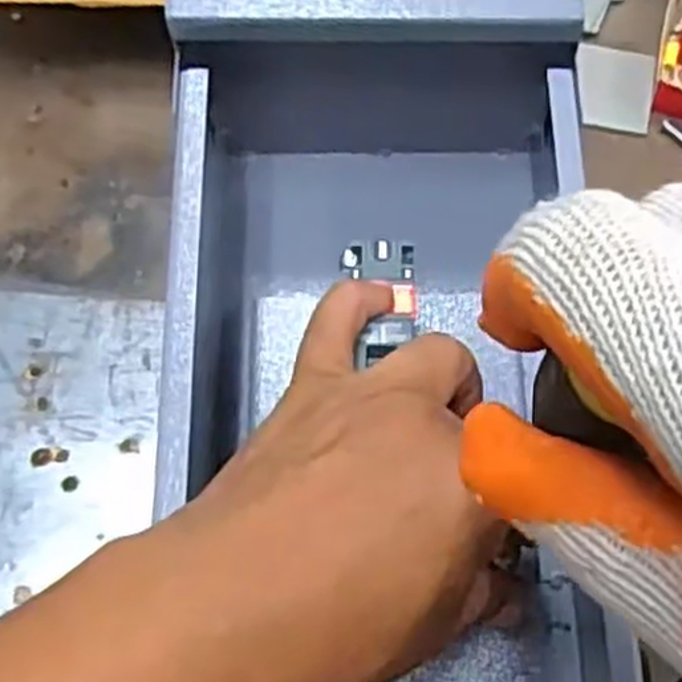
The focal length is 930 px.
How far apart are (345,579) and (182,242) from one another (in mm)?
143

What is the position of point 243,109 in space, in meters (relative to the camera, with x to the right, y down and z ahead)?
(-0.043, -0.106, 0.444)

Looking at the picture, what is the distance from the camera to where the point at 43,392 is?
44.1 centimetres

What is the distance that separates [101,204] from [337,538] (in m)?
0.271

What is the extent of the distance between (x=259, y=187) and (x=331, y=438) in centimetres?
21.1

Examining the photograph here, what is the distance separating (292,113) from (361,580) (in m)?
0.254

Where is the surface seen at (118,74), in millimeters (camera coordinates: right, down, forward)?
(-111, -136, 504)

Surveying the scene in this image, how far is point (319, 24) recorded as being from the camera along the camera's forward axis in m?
0.375

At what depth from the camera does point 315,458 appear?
11.08 inches

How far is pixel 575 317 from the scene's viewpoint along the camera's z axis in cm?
15.2

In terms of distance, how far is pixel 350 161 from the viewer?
1.549 feet

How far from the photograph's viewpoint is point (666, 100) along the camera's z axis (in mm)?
478

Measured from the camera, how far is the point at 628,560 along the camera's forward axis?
0.165m

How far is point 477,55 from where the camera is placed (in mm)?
387

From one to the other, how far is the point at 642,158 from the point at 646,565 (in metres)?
0.340

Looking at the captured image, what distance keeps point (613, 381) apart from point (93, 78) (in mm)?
421

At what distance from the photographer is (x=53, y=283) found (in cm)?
46.2

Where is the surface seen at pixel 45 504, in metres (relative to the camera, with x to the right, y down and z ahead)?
(-0.123, 0.070, 0.418)
